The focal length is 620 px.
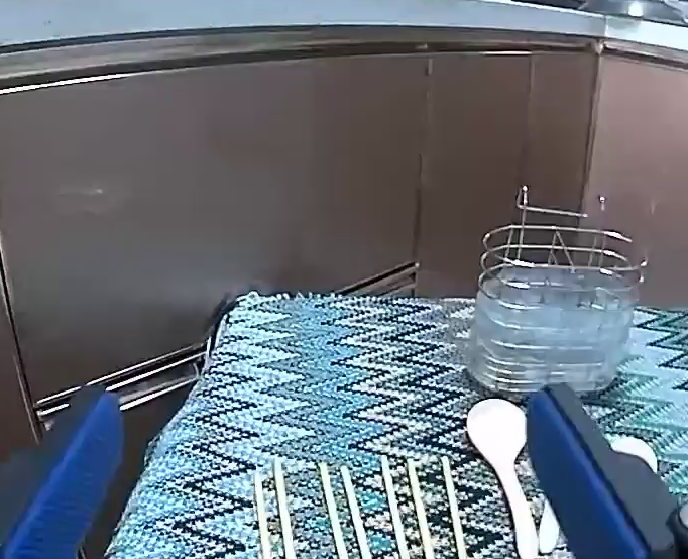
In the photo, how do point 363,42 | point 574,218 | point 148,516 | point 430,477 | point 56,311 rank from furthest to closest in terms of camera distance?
point 574,218
point 363,42
point 56,311
point 430,477
point 148,516

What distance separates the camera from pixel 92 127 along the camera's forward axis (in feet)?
1.609

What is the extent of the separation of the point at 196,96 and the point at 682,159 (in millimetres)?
992

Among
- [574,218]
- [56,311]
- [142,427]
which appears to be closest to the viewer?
[56,311]

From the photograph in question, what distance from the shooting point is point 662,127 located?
1.112 m

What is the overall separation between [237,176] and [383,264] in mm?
293

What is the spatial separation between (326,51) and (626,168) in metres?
0.826

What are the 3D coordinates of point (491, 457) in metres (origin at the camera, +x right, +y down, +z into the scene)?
(0.113, 0.137, 0.452)

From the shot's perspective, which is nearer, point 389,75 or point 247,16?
point 247,16

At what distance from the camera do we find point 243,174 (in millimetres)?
630

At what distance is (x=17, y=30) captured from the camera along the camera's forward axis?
40.8 cm

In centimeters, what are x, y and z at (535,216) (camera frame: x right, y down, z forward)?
(36.8, -11.7, 114.8)

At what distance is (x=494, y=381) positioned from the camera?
533 mm

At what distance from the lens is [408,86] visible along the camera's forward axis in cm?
76.5

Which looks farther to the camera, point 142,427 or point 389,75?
point 389,75

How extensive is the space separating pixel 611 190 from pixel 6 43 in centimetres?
118.5

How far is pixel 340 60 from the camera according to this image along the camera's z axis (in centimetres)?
66.9

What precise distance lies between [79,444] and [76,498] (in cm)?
1.0

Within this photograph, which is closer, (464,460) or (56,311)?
(464,460)

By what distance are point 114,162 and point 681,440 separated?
55.5 cm

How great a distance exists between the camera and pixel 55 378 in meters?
0.551

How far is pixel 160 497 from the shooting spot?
40.8 cm

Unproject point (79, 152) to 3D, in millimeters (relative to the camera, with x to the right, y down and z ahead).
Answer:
(-228, -106, 491)
